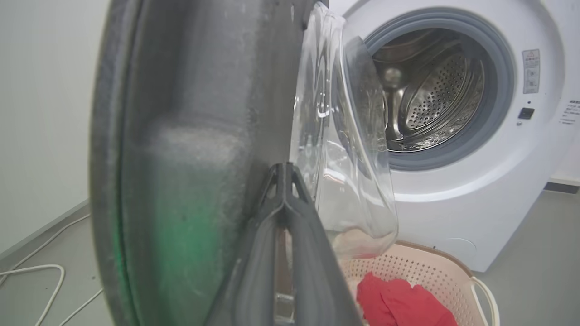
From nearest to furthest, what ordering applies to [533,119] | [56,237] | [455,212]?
[533,119] < [455,212] < [56,237]

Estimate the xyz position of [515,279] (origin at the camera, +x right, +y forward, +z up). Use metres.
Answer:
(0.678, 0.614, -0.364)

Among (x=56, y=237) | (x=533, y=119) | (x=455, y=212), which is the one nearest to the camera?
(x=533, y=119)

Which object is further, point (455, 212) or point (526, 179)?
point (455, 212)

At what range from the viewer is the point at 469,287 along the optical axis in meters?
0.46

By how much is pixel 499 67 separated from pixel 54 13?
1.05 m

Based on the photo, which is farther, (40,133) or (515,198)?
(40,133)

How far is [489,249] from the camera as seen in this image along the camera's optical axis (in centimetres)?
56.2

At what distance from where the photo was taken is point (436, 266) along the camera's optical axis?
53.4cm

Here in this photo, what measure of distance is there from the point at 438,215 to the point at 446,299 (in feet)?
0.65

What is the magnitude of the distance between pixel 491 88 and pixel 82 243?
1.24 meters

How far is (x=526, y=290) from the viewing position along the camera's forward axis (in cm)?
58.4

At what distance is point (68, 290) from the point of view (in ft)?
1.95

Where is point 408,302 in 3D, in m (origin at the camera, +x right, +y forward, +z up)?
(0.264, 0.475, -0.320)

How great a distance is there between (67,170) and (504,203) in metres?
1.26

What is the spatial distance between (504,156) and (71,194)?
4.217 feet

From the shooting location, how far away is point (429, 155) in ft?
1.73

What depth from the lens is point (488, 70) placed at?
16.48 inches

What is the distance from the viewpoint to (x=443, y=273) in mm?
527

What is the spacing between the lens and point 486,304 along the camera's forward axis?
0.41 metres

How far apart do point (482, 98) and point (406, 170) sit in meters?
0.22

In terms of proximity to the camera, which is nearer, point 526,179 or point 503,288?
point 526,179

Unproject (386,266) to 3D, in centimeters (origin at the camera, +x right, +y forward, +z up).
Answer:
(26.4, 58.8, -29.2)
